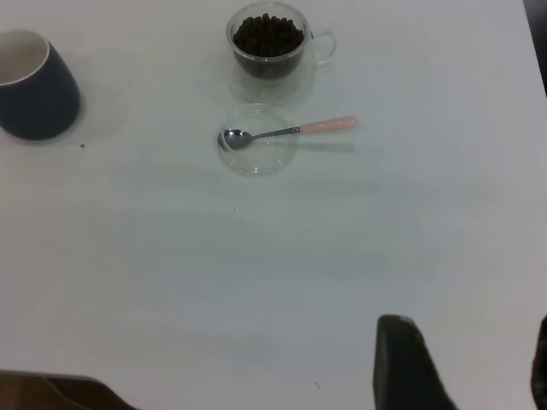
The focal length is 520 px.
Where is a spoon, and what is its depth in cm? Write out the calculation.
Pixel: (236, 138)
Edge pixels: (217, 141), (355, 126)
Apparent size = sqrt((355 - 217)**2 + (141 - 126)**2) = 139 px
Real size ~ 15.0 cm
Distance from the camera = focal length * real size / apparent size = 520 * 15.0 / 139 = 56.1 cm
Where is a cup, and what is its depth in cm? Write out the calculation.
Pixel: (38, 89)
Edge pixels: (40, 35), (40, 139)
Apparent size = 139 - 35 = 104 px
Real size ~ 10.6 cm
Distance from the camera = focal length * real size / apparent size = 520 * 10.6 / 104 = 53.0 cm
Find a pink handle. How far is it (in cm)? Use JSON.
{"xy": [344, 123], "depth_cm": 52.3}
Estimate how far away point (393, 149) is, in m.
0.56
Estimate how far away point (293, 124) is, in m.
0.58
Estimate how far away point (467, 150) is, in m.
0.56
